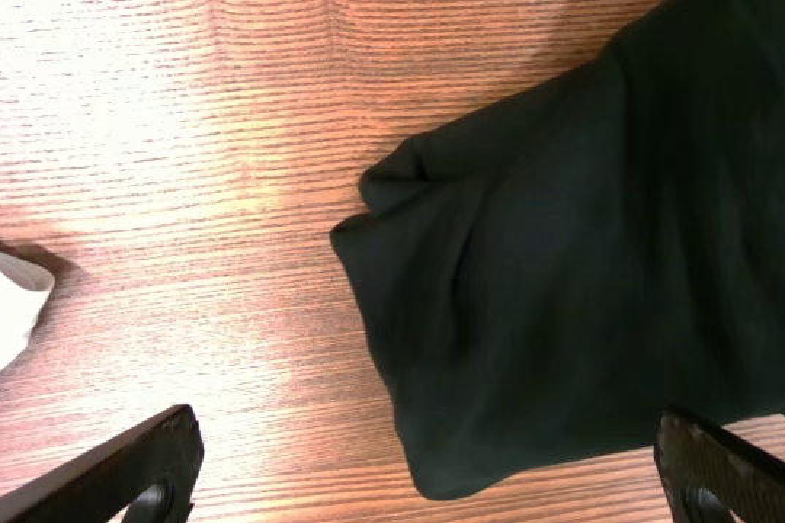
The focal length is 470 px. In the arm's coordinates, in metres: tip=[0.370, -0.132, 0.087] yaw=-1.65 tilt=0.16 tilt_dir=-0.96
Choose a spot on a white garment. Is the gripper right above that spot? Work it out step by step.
White garment: pixel (10, 285)
Where the gripper would land: (401, 263)
Offset right in the image: about -0.129 m
Offset up in the image: about 0.003 m
Image right, in the arm's axes = (cos(yaw), sin(yaw)) = (cos(-1.65), sin(-1.65)) = (-0.079, -0.997)
Image up, in the arm's axes = (-sin(yaw), cos(yaw)) = (0.997, -0.079)
Move = offset right * image right + offset up * image up = -0.129 * (-0.079, -0.997) + 0.003 * (0.997, -0.079) = (0.013, 0.128) m
Target = tip + move = (0.370, -0.132) + (0.013, 0.128) = (0.383, -0.004) m
Length of the move = sqrt(0.013^2 + 0.128^2) = 0.129 m
Lined up (within 0.02 m)? 0.129 >= 0.02, so no
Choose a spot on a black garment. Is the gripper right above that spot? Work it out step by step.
Black garment: pixel (617, 254)
Where the gripper would land: (401, 263)
Offset right in the image: about 0.090 m
Offset up in the image: about 0.001 m
Image right, in the arm's axes = (cos(yaw), sin(yaw)) = (cos(-1.65), sin(-1.65)) = (-0.079, -0.997)
Image up, in the arm's axes = (-sin(yaw), cos(yaw)) = (0.997, -0.079)
Move = offset right * image right + offset up * image up = 0.090 * (-0.079, -0.997) + 0.001 * (0.997, -0.079) = (-0.006, -0.090) m
Target = tip + move = (0.370, -0.132) + (-0.006, -0.090) = (0.364, -0.222) m
Length of the move = sqrt((-0.006)^2 + (-0.090)^2) = 0.090 m
Lined up (within 0.02 m)? 0.090 >= 0.02, so no
